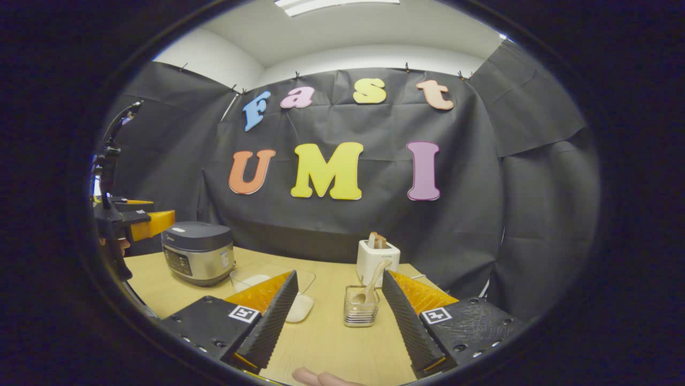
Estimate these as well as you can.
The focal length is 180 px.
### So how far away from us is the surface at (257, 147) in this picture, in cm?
Around 93.5 centimeters

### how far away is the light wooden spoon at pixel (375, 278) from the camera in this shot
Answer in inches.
Around 15.2 inches

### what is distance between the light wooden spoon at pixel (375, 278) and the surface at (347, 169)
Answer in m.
Around 0.578 meters

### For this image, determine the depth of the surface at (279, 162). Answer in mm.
Around 890 millimeters

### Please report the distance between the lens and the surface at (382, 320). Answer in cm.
Around 34.3 centimeters

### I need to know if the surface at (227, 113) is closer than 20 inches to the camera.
No

